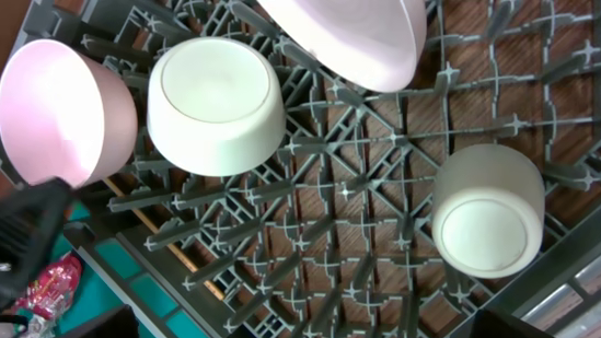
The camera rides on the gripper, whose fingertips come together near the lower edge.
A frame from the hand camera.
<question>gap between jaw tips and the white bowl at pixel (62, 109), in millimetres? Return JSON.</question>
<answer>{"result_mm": 295}</answer>
